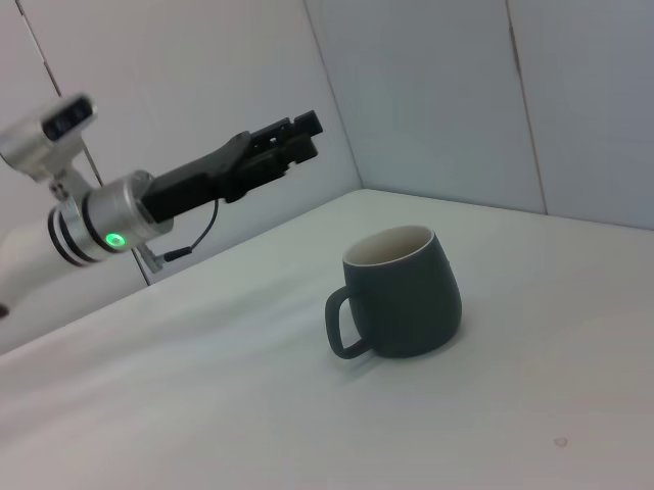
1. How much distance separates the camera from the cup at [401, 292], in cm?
48.2 cm
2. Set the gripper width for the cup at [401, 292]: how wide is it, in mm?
109 mm
